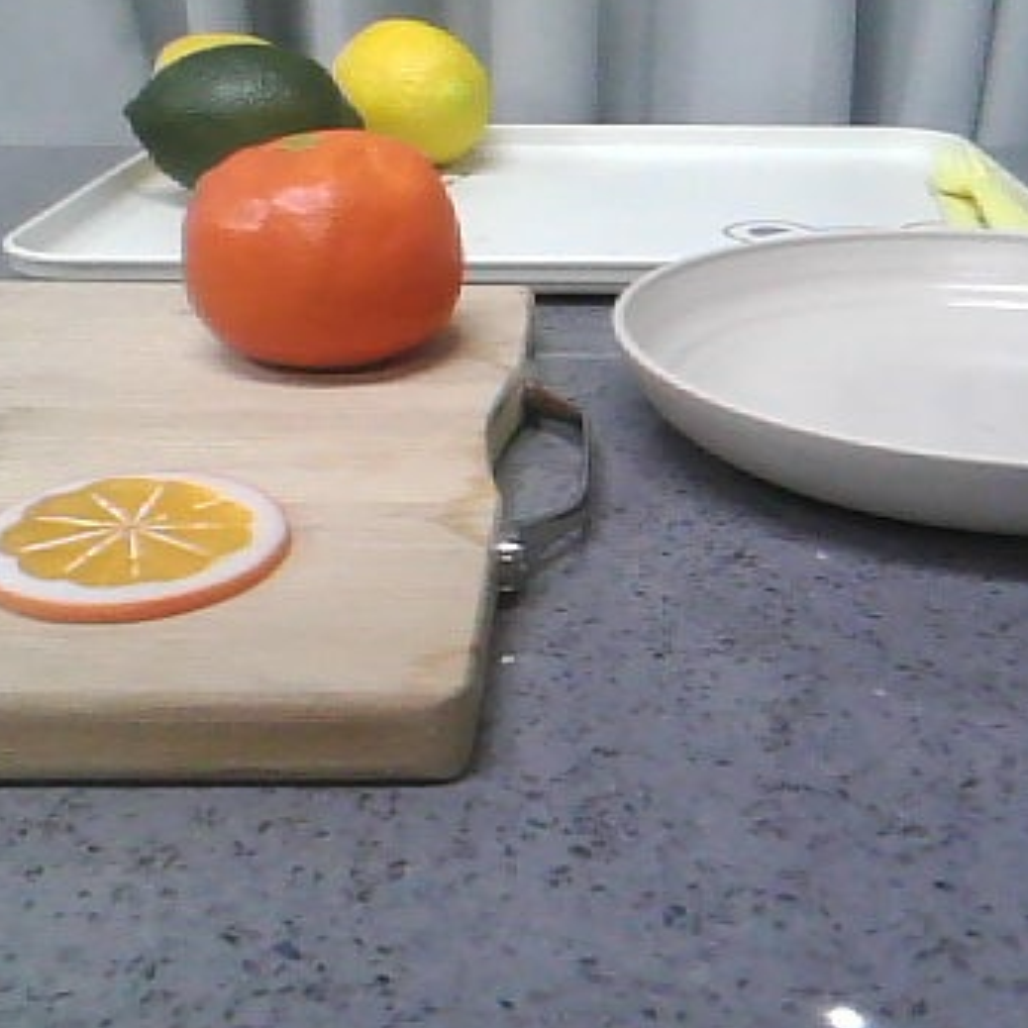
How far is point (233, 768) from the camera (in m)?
0.233
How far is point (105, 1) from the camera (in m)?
0.729
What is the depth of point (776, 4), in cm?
73.2
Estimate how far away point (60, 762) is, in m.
0.233
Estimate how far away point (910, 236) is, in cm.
45.9
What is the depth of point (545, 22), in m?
0.734
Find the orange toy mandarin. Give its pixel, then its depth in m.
(310, 248), 0.343 m
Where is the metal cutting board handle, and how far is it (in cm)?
(524, 402), 37.8 cm
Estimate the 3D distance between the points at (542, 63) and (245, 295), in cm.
43.4
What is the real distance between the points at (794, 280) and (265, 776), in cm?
27.4
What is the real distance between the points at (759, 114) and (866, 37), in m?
0.085
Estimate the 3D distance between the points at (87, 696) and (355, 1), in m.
0.596
